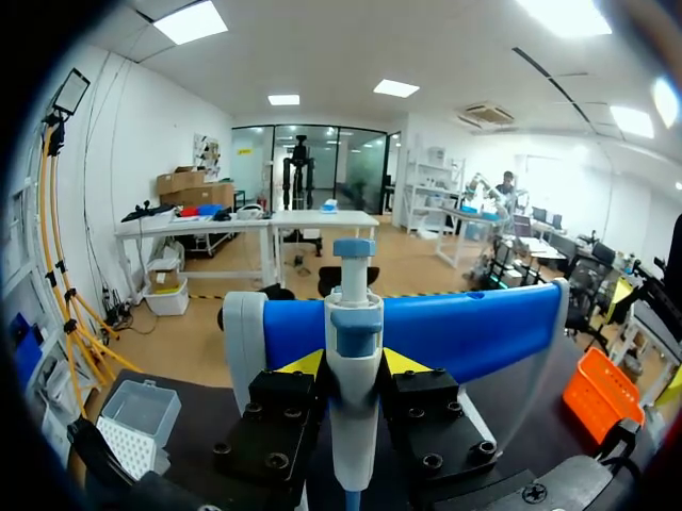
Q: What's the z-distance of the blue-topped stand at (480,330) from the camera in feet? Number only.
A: 0.4
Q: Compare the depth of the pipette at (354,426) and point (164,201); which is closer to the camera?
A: pipette at (354,426)
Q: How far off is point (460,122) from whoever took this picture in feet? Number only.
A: 12.2
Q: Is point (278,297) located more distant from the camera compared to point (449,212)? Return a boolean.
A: false
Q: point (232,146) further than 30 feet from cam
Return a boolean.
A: false
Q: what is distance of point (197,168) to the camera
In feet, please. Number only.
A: 10.0
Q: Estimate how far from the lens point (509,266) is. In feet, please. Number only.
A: 7.5
